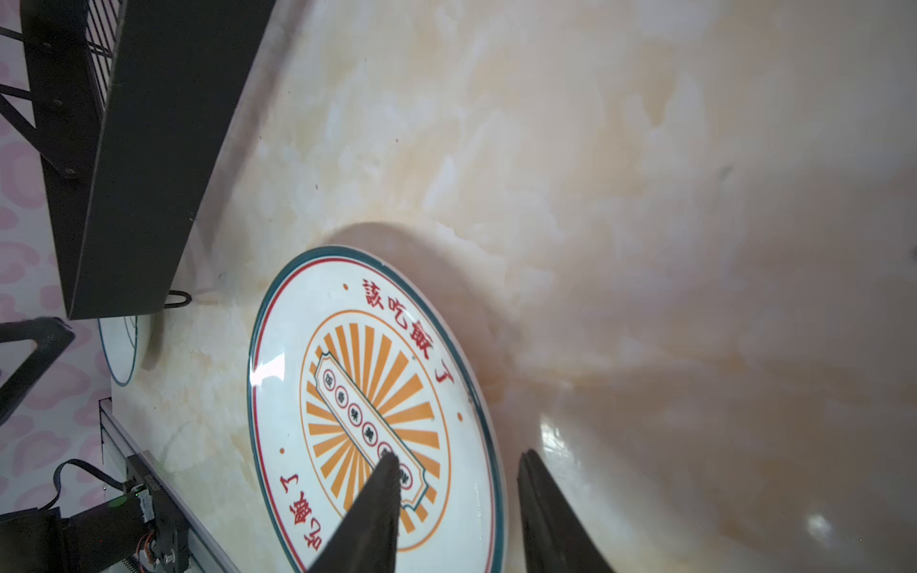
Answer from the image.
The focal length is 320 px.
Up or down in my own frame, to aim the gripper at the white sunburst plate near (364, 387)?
It's down in the gripper's frame.
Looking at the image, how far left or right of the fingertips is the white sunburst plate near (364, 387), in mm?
From here, 44 millimetres left.
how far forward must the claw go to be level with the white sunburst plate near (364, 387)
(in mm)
That'd be 63 millimetres.
